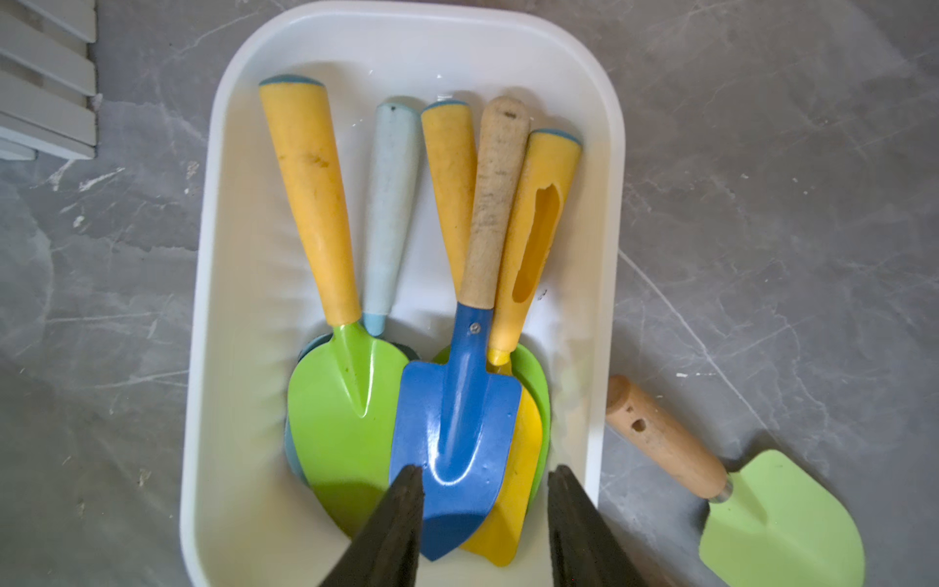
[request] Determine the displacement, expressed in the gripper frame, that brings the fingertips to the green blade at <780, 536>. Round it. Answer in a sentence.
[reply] Measured from the fingertips in the gripper frame, the green blade at <780, 536> lies 18cm to the right, 11cm down and 5cm forward.
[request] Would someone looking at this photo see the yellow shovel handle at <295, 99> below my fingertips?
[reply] No.
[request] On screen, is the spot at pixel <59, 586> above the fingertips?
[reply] No.
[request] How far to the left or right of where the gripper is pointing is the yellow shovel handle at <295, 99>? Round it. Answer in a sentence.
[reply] Relative to the jaws, the side-to-side position of the yellow shovel handle at <295, 99> is 7cm to the left.
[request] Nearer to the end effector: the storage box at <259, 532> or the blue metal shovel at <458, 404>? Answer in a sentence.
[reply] Comparing distances from the fingertips to the blue metal shovel at <458, 404> and to the storage box at <259, 532>, the shorter one belongs to the blue metal shovel.
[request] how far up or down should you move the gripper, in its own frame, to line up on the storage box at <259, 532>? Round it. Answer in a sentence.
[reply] In the gripper's own frame, the vertical correction needed to align with the storage box at <259, 532> is 7cm down.
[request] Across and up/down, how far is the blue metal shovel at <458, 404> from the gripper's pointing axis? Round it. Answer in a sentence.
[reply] The sideways and vertical offset from the gripper's axis to the blue metal shovel at <458, 404> is 1cm to the left and 3cm down.
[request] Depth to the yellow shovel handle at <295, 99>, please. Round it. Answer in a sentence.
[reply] From where the picture was taken, the yellow shovel handle at <295, 99> is about 13cm away.
